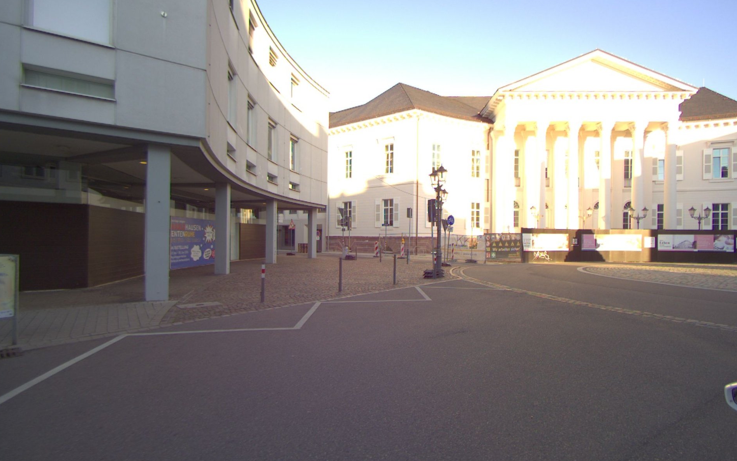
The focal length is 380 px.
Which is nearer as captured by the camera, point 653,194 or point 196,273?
point 196,273

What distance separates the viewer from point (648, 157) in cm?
3917

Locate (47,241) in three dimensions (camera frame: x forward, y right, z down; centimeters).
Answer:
(994, -827, 26)

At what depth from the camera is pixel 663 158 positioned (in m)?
35.8

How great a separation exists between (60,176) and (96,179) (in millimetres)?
4818

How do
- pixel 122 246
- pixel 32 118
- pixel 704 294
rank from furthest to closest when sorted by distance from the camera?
pixel 122 246 → pixel 704 294 → pixel 32 118

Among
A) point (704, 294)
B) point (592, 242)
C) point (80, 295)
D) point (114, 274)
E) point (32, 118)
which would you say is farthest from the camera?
point (592, 242)

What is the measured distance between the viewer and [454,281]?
12.6 metres

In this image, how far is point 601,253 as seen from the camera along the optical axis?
103ft

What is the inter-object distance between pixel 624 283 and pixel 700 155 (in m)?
37.3

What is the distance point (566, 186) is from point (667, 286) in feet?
88.2

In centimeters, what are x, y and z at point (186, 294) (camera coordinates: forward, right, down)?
(958, -453, 154)

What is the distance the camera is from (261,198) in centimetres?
2167

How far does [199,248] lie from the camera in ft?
62.4

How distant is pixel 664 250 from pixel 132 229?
36.6m

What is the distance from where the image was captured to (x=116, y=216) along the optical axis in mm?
12132

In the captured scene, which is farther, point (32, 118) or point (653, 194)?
point (653, 194)

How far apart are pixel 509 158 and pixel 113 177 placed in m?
31.9

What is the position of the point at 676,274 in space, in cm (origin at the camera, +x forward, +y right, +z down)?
(1451, 1174, 162)

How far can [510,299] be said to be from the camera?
29.5ft

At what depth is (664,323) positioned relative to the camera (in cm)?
673

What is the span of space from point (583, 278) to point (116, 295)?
14238 millimetres
